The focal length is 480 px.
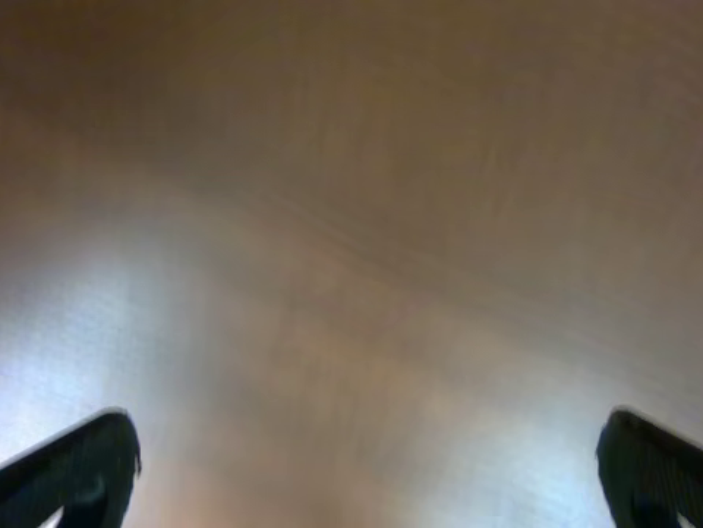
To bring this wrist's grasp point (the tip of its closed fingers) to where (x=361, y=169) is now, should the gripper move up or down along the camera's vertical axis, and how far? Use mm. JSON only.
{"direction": "up", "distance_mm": 92}

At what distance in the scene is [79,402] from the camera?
37.8 centimetres

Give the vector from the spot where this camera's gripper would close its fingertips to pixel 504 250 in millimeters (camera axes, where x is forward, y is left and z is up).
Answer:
(200, -93, 43)

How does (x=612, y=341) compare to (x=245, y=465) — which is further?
(x=245, y=465)

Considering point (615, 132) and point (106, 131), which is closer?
point (615, 132)

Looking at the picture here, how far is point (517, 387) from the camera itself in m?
0.325

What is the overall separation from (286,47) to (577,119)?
0.172 metres

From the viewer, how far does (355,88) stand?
0.277 metres

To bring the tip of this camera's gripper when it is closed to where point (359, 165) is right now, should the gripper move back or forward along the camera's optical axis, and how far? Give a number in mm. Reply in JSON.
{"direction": "forward", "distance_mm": 195}

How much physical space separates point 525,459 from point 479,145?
230 mm

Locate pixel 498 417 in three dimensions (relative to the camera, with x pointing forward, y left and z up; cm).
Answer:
(33.4, -10.5, -11.0)

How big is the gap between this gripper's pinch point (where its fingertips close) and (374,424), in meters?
0.269

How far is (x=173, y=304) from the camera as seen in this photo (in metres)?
0.339

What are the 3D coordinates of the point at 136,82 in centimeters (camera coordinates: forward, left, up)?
(29.3, 12.9, 10.9)

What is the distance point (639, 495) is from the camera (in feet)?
0.264

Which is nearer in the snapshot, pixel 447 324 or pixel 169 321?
pixel 447 324

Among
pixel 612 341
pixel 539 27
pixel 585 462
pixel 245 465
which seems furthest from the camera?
pixel 245 465

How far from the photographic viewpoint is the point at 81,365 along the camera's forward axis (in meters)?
0.366

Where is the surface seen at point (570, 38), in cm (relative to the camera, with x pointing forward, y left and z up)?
(25.3, -12.0, 12.3)

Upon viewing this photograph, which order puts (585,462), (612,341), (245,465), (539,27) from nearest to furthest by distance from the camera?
(539,27) → (612,341) → (585,462) → (245,465)

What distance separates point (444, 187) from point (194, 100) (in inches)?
6.31

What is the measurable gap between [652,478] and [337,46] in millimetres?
258

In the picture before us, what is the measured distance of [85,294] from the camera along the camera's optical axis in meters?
0.345

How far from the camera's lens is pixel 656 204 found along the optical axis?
0.274 metres

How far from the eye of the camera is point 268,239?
1.030 feet

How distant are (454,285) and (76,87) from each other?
0.266 meters

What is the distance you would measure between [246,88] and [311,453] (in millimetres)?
264
